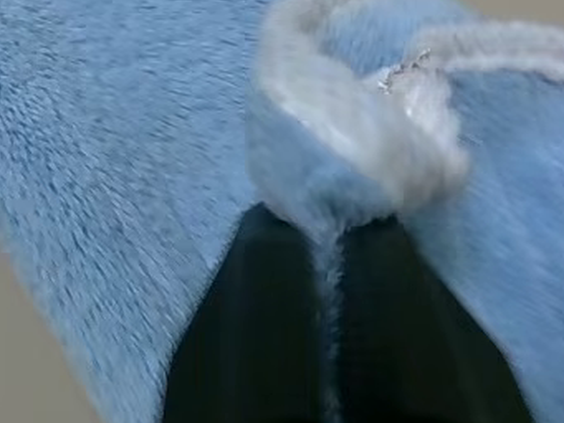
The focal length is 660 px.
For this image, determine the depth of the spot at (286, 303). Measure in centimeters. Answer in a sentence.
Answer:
The spot at (286, 303) lies at roughly 6.9 centimetres from the camera.
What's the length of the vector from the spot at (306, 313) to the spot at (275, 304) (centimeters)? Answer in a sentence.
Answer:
The direct distance between the spot at (306, 313) and the spot at (275, 304) works out to 0.3 centimetres.
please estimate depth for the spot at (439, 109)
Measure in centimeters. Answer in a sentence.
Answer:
From the lens, the spot at (439, 109) is about 9.5 centimetres away.
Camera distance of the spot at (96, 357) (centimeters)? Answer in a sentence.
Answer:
From the viewpoint of this photo, the spot at (96, 357) is 10.6 centimetres away.
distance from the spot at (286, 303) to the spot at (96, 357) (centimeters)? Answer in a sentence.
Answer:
The distance separating the spot at (286, 303) and the spot at (96, 357) is roughly 4.9 centimetres.
